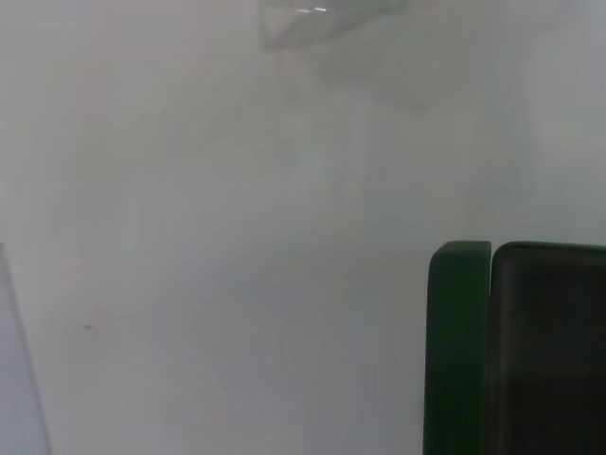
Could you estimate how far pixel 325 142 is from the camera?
0.979 ft

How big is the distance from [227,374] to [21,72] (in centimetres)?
26.6

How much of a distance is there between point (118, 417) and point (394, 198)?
226 mm

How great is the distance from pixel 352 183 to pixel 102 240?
18.0cm

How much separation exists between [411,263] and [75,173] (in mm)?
240

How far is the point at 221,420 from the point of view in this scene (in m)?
0.329

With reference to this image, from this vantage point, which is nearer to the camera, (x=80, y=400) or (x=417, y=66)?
(x=417, y=66)

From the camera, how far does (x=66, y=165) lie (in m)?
0.394

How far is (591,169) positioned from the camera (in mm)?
238

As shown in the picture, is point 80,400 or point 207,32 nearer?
point 207,32

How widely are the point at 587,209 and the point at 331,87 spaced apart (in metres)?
0.133

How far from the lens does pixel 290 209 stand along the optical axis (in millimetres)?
308

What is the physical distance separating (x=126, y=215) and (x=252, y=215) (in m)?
0.096

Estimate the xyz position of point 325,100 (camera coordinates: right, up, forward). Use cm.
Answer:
(1.5, 6.7, 29.9)

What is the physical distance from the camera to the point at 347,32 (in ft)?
0.960

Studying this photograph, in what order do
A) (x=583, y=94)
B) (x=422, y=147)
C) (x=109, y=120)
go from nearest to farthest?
1. (x=583, y=94)
2. (x=422, y=147)
3. (x=109, y=120)

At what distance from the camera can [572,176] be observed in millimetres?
242

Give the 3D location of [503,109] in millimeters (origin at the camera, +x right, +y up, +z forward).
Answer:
(91, 53, 256)

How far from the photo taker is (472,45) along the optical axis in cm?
26.3

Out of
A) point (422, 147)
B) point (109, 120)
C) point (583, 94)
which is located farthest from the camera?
point (109, 120)

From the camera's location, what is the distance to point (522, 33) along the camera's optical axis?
25.3cm

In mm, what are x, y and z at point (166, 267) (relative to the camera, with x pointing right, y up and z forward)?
(-79, -23, 351)

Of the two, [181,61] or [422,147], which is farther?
[181,61]
